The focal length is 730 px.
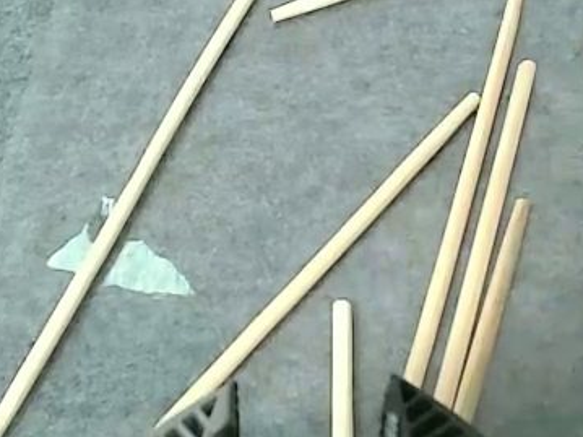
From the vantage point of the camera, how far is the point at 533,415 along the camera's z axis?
0.630 ft

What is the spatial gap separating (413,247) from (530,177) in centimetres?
4.2

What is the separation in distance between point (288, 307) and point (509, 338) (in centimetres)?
6.4

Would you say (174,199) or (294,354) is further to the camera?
(174,199)

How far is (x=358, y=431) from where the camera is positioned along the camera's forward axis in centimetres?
19.7

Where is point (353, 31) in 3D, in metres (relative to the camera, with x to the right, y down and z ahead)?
(0.022, -0.066, 0.266)

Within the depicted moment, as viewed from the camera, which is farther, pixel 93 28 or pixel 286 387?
pixel 93 28

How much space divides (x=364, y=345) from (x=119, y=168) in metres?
0.107

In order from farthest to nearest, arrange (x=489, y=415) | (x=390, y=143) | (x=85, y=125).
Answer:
(x=85, y=125) → (x=390, y=143) → (x=489, y=415)

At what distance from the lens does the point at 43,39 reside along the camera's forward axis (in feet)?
0.954

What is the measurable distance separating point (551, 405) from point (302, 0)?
166 mm

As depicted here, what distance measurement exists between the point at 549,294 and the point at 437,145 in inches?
2.35

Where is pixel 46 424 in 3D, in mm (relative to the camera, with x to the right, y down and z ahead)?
(-72, 61, 213)

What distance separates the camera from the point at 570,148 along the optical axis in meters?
0.229

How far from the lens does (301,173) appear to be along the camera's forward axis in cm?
24.1

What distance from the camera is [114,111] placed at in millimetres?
268

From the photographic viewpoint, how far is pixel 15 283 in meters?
0.239

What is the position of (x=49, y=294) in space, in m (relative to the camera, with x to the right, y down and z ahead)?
(-0.077, 0.024, 0.235)

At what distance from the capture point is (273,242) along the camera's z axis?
0.231m

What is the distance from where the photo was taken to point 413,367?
7.97 inches

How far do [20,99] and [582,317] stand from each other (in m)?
0.208

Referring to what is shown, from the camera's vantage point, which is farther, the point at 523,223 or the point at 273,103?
the point at 273,103

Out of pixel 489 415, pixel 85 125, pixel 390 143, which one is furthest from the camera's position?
pixel 85 125
